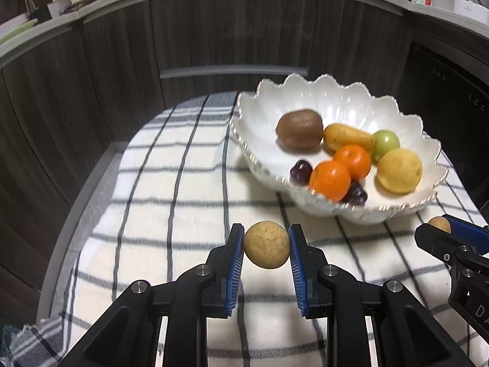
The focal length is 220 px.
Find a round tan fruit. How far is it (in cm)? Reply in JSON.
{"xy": [266, 245], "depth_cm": 10.5}
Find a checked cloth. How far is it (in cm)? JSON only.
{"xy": [185, 183], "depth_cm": 24.7}
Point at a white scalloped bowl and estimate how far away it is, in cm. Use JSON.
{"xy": [338, 92], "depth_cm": 34.2}
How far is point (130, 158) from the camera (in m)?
0.273
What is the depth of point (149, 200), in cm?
22.5
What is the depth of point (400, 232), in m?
0.211
